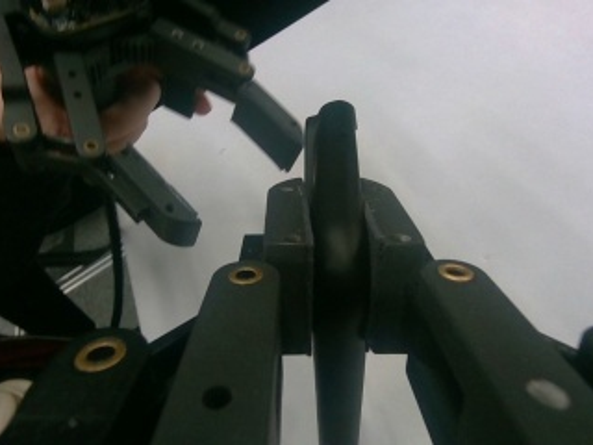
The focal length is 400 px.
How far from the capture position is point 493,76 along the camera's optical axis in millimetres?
347

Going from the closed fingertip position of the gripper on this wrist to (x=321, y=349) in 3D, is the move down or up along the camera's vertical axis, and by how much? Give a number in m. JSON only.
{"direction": "down", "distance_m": 0.022}

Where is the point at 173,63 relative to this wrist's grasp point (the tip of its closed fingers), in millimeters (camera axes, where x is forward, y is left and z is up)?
(73, 66, 80)

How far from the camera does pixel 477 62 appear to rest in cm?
36.5

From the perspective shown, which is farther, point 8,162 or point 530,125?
point 530,125

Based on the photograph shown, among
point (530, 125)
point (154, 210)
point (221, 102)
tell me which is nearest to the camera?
point (154, 210)

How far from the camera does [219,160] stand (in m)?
0.416

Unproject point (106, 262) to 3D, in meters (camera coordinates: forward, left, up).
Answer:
(1.362, 0.643, -0.135)

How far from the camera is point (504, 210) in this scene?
0.274 meters

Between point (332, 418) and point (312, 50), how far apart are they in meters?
0.446

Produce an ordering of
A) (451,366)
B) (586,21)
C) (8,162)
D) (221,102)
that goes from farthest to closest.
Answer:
(221,102) > (586,21) > (8,162) > (451,366)

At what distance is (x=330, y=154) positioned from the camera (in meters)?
0.099

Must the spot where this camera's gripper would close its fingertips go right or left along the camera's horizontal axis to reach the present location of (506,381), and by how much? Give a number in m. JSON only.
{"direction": "right", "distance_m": 0.018}

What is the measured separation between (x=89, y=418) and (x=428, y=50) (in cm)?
42.8

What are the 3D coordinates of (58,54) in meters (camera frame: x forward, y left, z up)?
(0.158, 0.094, 0.066)

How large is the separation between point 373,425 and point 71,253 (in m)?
1.395

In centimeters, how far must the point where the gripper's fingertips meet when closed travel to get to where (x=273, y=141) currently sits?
9.1

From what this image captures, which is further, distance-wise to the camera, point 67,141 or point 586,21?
point 586,21

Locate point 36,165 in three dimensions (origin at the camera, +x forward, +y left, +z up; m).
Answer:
(0.148, 0.096, 0.021)

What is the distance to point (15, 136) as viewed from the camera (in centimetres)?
14.0

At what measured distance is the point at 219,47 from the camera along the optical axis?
18.4 cm

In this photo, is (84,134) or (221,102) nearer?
(84,134)

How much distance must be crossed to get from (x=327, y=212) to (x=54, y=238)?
1724 mm

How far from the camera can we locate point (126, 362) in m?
0.059

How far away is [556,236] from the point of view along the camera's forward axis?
25.2cm

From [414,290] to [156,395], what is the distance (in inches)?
1.93

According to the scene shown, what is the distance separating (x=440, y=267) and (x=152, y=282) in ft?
1.054
